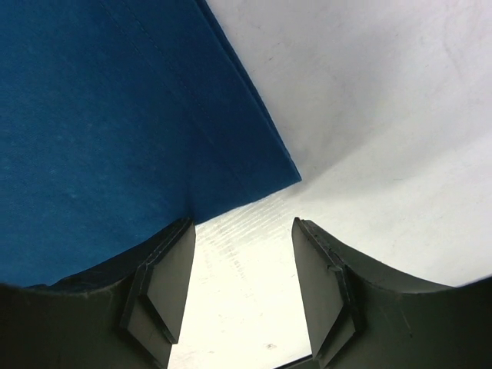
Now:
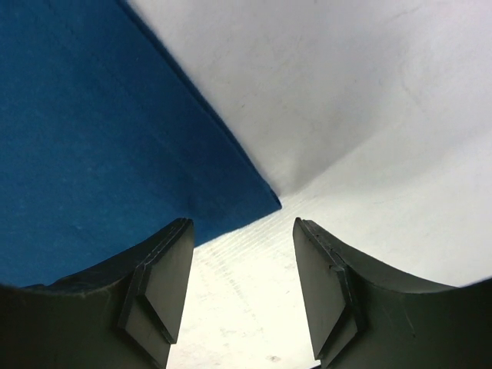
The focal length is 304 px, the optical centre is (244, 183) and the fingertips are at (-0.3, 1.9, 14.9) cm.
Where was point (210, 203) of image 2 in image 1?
[224, 172]
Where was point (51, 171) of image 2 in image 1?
[44, 126]
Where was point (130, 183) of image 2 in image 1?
[135, 144]
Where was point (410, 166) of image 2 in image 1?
[437, 141]
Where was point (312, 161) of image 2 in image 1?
[338, 129]
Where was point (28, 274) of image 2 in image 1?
[12, 250]
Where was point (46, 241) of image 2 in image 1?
[34, 210]
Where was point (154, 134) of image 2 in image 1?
[169, 85]
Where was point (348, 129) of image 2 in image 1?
[380, 94]
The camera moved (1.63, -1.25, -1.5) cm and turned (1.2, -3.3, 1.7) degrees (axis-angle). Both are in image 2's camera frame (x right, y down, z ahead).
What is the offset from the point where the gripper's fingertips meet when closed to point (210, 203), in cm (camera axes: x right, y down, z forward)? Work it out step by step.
Match in image 1: (224, 172)
Lens distortion: small
Without the rotation = (224, 172) rotated by (-1.2, 3.3, -1.7) degrees = (241, 179)
Parallax in x = 241 - 210 = 31 px
Pixels from centre = 241 - 244 = -3 px
Depth = (focal length × move right - pixels from centre × move ahead) / parallax = (304 × 1.63 - (-3) × (-1.5)) / 31 = (495.52 - 4.5) / 31 = 491.02 / 31 = 15.8 cm
Right of the camera = (x - centre x) × depth / focal length = (210 - 244) × 15.8 / 304 = -1.8 cm
Down from the camera = (y - centre y) × depth / focal length = (203 - 183) × 15.8 / 304 = 1.0 cm
Offset = (right, down, depth) - fingertips = (-1.8, 1.0, 15.8) - (-0.3, 1.9, 14.9) = (-1.5, -0.9, 0.9) cm
Between the fingers? maybe
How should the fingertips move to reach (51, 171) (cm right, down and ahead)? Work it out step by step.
Match in image 1: (44, 126)
Lens distortion: small
Without the rotation = (44, 126) rotated by (-1.2, 3.3, -1.7) degrees = (67, 140)
Parallax in y = 140 - 171 = -31 px
Pixels from centre = 140 - 183 = -43 px
Depth = (focal length × move down - pixels from centre × move ahead) / parallax = (304 × (-1.25) - (-43) × (-1.5)) / (-31) = (-380 - 64.5) / (-31) = -444.5 / (-31) = 14.3 cm
Right of the camera = (x - centre x) × depth / focal length = (51 - 244) × 14.3 / 304 = -9.1 cm
Down from the camera = (y - centre y) × depth / focal length = (171 - 183) × 14.3 / 304 = -0.6 cm
Offset = (right, down, depth) - fingertips = (-9.1, -0.6, 14.3) - (-0.3, 1.9, 14.9) = (-8.8, -2.5, -0.6) cm
Between the fingers? no
